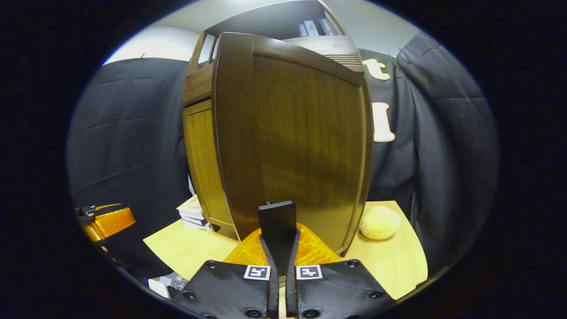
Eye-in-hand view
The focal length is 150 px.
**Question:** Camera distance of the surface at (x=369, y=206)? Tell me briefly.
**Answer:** Around 665 millimeters.

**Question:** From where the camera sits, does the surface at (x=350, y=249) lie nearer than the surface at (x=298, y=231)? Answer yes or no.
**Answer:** no

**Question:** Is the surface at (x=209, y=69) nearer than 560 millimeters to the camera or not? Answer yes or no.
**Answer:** yes

